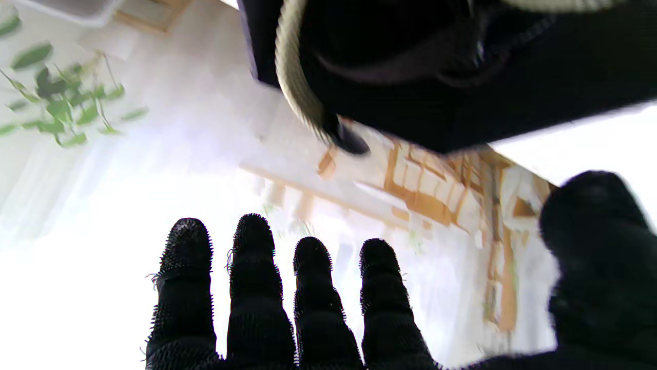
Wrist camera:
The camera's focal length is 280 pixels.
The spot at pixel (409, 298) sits twenty-five inches from the camera.
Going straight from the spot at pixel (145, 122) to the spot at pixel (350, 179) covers fourteen inches.
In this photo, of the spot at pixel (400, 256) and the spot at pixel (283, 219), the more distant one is the spot at pixel (400, 256).
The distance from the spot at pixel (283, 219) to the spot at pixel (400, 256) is eleven inches.
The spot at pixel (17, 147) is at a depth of fourteen inches.
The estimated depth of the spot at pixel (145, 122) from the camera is sixteen inches.
